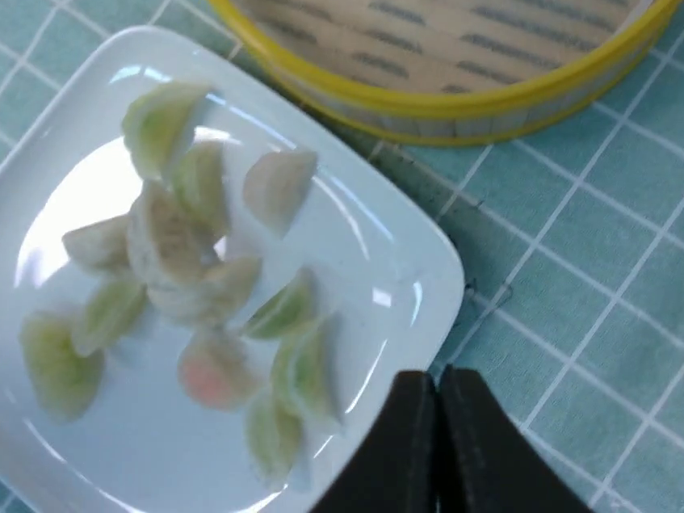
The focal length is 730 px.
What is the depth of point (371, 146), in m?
0.39
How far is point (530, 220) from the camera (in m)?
0.38
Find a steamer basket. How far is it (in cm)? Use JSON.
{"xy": [373, 102], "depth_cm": 31.8}
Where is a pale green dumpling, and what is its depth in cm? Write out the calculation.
Location: (157, 115)
Endpoints: (134, 164), (178, 82)
Apparent size = sqrt((178 - 134)^2 + (164 - 82)^2) = 93 px
Real size: about 4.8 cm
Depth = focal length * real size / apparent size = 730 * 4.8 / 93 = 37.7 cm
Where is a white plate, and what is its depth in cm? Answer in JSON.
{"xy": [150, 455], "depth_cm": 37.6}
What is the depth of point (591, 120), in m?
0.38
